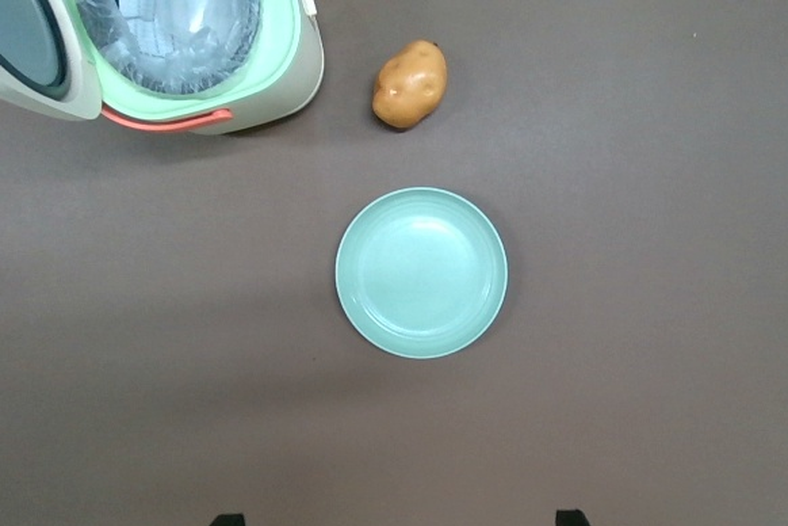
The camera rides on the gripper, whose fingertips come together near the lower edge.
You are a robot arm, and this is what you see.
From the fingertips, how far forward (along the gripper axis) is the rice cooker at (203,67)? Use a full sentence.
Looking down the gripper's axis, the fingertips are behind the rice cooker at (203,67) by 0.286 m.
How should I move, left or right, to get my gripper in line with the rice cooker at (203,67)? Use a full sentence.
To center on the rice cooker at (203,67), the arm must translate left.
